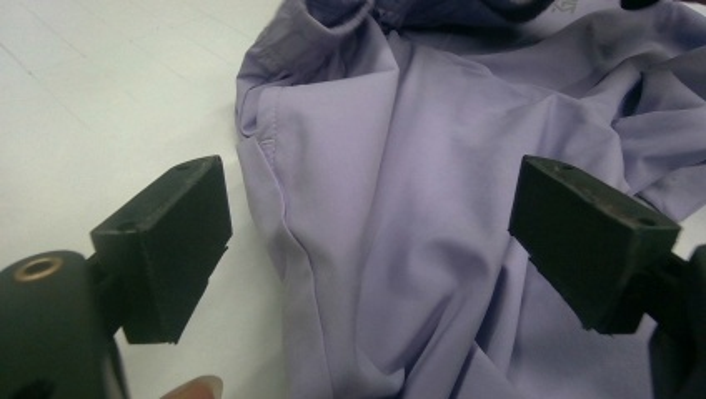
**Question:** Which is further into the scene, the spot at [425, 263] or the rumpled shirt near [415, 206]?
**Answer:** The rumpled shirt near [415, 206]

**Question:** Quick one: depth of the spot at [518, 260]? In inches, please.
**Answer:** 5.3 in

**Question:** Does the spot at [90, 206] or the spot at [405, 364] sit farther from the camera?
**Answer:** The spot at [90, 206]

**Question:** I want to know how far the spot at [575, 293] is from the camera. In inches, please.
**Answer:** 3.1 in

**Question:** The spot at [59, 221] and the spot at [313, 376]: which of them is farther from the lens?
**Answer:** The spot at [59, 221]

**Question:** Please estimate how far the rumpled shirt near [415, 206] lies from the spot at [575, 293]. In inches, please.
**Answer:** 3.2 in

